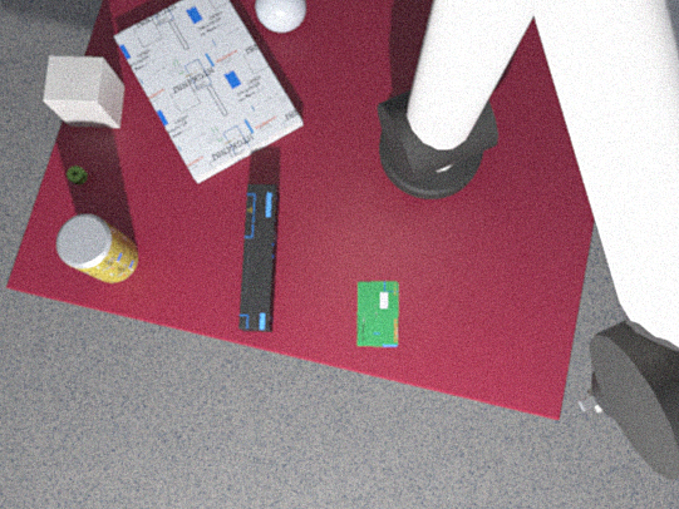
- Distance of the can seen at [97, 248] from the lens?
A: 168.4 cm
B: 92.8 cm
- B
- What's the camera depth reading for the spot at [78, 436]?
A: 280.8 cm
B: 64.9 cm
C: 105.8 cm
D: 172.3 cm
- D
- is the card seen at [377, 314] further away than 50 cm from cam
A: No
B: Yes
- B
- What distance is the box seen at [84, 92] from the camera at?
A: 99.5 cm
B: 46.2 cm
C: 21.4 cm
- A
